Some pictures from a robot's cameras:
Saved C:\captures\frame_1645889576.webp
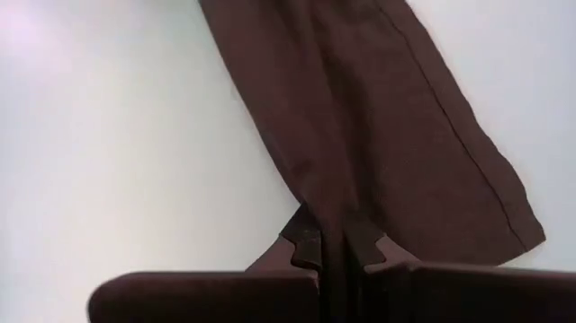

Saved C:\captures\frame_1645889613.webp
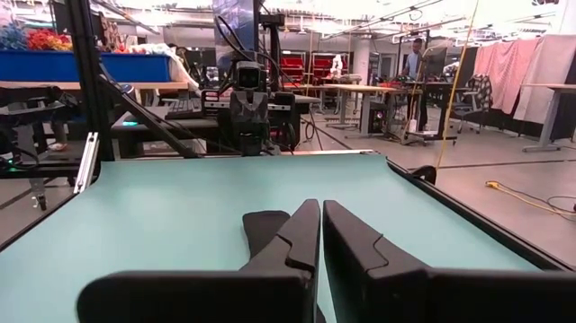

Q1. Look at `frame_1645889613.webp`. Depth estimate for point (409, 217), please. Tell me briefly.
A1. The picture puts point (409, 217) at a depth of 510 millimetres.

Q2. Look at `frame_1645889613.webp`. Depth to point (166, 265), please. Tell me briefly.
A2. The picture puts point (166, 265) at a depth of 365 millimetres.

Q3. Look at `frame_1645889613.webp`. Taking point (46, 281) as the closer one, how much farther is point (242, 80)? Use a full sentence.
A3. The camera's distance to point (242, 80) is greater than its distance to point (46, 281) by 258 millimetres.

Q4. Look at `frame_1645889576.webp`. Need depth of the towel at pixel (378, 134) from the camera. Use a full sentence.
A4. The distance from the camera to the towel at pixel (378, 134) is 123 millimetres.

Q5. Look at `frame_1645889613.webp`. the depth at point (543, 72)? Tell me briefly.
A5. Point (543, 72) has a depth from the camera of 4288 millimetres.

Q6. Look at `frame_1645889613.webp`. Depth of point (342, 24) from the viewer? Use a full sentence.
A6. The estimated depth of point (342, 24) from the camera is 4934 millimetres.

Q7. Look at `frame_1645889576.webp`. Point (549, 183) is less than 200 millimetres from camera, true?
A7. yes

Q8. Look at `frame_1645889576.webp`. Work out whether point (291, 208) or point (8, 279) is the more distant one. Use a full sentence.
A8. Comparing point (8, 279) and point (291, 208), the more distant object is point (8, 279).

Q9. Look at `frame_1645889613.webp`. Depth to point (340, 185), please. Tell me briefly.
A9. The scene depth at point (340, 185) is 642 millimetres.

